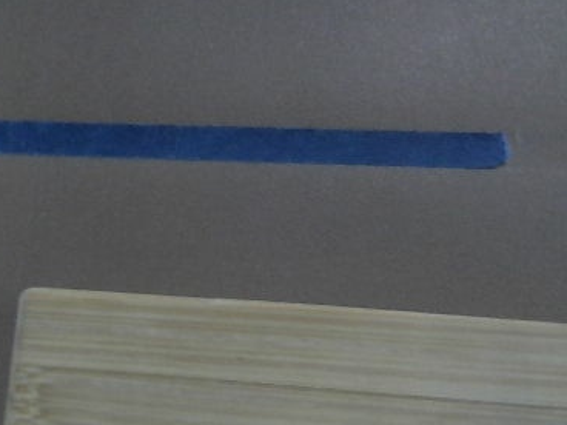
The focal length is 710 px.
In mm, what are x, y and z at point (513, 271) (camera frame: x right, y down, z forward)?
(63, 16, 194)

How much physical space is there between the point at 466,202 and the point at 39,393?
0.125 m

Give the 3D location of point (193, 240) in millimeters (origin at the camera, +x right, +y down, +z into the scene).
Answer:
(-26, 8, 201)

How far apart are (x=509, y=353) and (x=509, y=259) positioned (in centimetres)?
3.0

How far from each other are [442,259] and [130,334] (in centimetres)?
8.7

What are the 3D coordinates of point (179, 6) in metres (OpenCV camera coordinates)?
(-0.031, -0.061, 0.212)

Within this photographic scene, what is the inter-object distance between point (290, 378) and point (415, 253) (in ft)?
0.165

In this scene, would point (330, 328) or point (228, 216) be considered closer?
point (330, 328)

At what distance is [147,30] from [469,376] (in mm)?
133

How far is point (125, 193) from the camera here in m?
0.204

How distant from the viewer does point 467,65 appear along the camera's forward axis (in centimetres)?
20.5

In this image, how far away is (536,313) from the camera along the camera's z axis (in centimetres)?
19.2

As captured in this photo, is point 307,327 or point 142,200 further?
point 142,200

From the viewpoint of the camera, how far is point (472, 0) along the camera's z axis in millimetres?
208

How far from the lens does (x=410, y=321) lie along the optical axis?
17.8cm

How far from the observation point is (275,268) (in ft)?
0.650

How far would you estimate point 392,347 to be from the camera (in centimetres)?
17.7

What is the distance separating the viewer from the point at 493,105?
20.2cm

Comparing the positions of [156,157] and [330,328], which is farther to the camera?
[156,157]

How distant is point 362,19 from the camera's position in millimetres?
209

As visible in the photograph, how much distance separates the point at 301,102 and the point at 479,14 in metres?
0.057
